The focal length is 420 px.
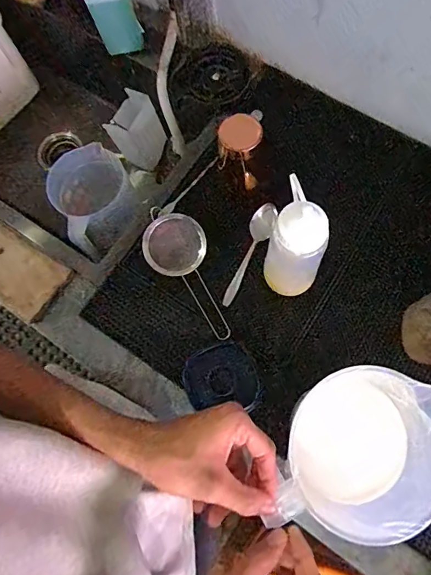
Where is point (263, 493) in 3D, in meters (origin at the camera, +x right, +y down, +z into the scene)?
(0.043, 0.175, 0.380)

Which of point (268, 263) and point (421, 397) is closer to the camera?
point (421, 397)

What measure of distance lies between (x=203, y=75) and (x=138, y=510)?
2.171 feet

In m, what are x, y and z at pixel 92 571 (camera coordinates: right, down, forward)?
(-0.104, 0.242, 0.398)

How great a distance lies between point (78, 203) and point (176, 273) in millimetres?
279

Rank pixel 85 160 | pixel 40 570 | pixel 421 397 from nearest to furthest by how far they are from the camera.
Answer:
pixel 40 570, pixel 421 397, pixel 85 160

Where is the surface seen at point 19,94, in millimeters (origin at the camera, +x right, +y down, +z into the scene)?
(-452, -452, 990)

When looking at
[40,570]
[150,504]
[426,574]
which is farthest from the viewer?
[426,574]

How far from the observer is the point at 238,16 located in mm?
706

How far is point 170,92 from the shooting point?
30.58 inches

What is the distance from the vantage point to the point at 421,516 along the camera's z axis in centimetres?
37.9

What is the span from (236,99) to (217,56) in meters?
0.085

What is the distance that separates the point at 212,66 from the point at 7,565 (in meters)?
0.734

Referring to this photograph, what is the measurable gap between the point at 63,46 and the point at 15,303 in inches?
24.80

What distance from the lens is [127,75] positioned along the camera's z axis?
0.841 meters

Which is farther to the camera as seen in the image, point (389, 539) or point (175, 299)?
point (175, 299)

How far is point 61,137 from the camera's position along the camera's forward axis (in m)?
1.012

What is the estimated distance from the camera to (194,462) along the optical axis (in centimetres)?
36.4

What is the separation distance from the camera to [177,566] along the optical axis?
503 millimetres

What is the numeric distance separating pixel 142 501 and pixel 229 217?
415 millimetres

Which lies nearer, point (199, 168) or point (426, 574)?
point (426, 574)

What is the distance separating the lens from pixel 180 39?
764 mm

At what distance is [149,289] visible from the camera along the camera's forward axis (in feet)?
2.224
